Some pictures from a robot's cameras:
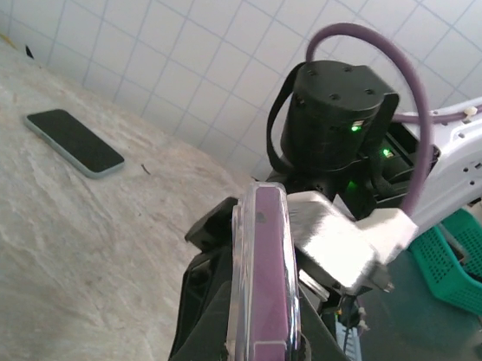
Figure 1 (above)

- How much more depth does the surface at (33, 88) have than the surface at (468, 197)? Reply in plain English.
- Looks like 18.7 cm.
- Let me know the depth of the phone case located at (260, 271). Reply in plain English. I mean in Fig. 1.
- The phone case located at (260, 271) sits about 7.8 cm away.
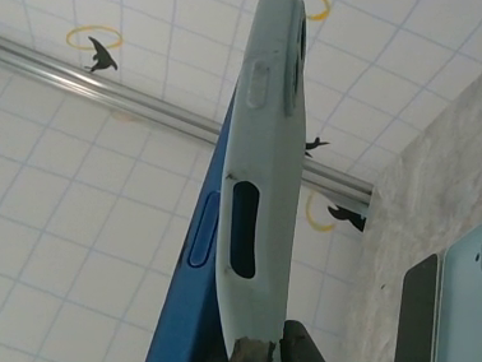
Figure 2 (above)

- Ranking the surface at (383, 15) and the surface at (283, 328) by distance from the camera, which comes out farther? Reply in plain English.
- The surface at (383, 15) is the more distant one.
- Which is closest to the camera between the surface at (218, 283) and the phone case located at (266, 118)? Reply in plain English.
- That would be the surface at (218, 283).
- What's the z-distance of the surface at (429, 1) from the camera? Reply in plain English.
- It's 51.9 cm away.
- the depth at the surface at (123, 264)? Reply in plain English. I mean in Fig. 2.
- Depth: 73.7 cm.
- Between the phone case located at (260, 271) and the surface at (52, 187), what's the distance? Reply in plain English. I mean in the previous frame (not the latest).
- 46.5 cm or so.
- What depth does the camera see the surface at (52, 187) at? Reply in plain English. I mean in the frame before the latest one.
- About 46.5 cm.
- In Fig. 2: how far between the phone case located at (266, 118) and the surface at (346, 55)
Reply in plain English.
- Best guess: 55.0 cm.
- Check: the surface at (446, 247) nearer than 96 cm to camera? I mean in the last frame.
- yes
